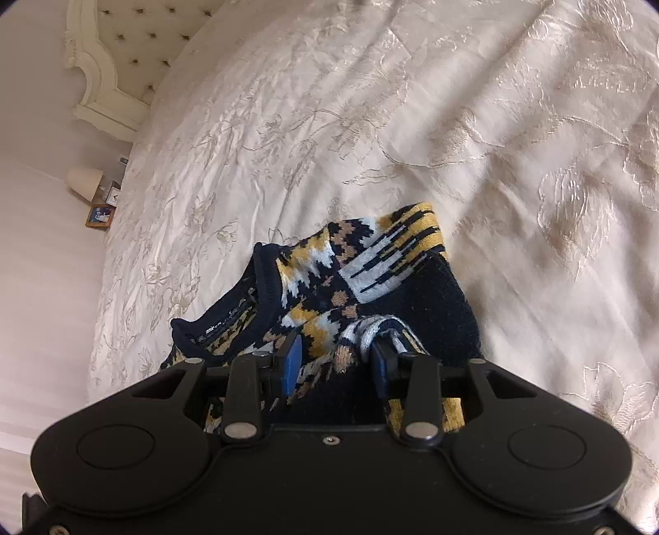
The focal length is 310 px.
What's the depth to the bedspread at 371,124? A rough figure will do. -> 24 centimetres
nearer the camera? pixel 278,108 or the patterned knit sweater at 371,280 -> the patterned knit sweater at 371,280
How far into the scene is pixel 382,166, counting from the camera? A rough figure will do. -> 22 centimetres
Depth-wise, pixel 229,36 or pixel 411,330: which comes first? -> pixel 411,330
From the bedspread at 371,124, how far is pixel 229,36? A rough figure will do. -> 88 centimetres
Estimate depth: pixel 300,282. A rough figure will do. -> 24 centimetres
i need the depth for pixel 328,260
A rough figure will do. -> 22 centimetres
